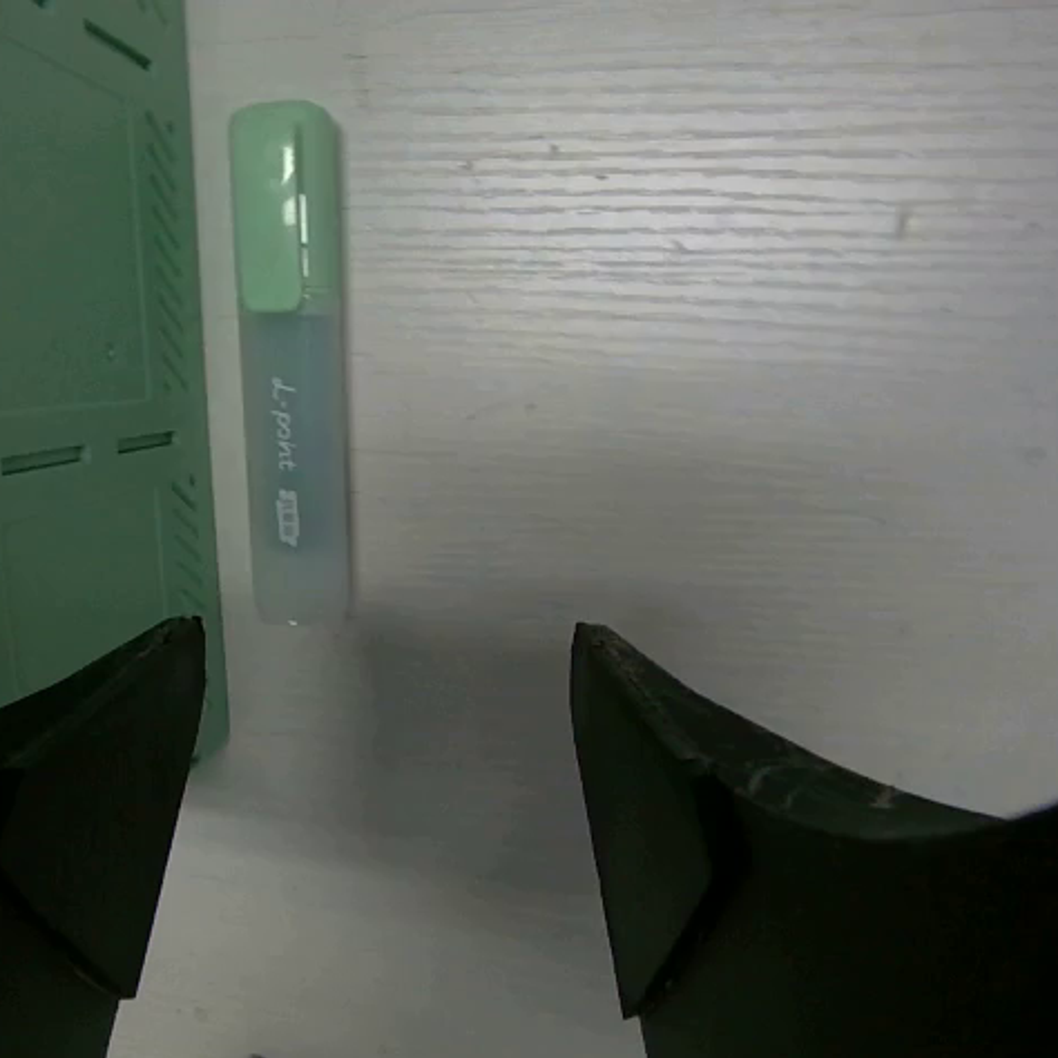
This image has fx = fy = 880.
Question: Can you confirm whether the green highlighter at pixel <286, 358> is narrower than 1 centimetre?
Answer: no

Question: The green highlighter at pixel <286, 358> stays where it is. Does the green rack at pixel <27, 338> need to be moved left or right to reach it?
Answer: right

